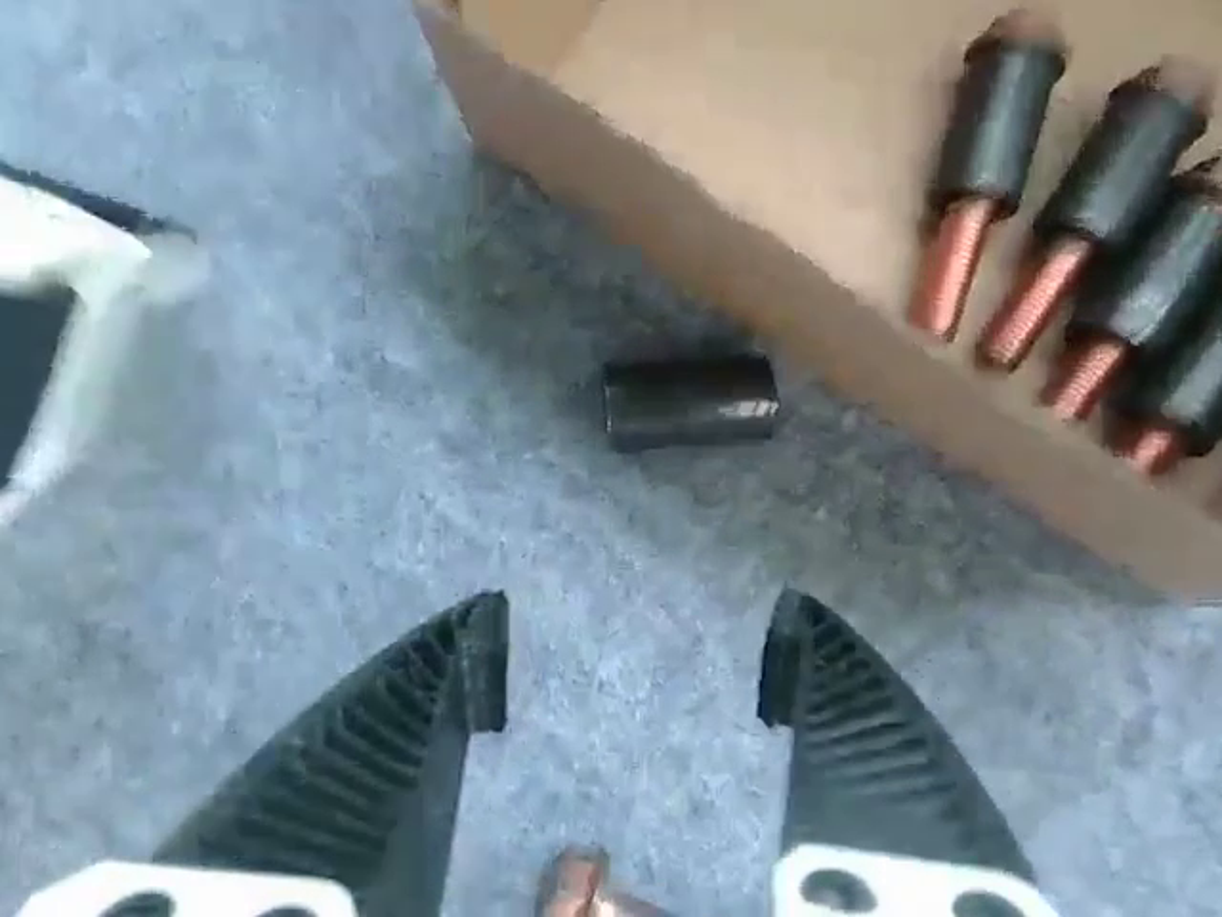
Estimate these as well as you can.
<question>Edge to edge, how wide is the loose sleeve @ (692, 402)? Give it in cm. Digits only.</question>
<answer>2</answer>
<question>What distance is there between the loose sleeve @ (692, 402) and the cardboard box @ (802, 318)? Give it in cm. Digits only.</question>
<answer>3</answer>
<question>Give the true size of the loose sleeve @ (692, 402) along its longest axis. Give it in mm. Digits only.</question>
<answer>37</answer>
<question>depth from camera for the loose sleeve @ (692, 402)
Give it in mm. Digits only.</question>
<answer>183</answer>
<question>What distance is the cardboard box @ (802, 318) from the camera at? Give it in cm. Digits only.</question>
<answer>16</answer>
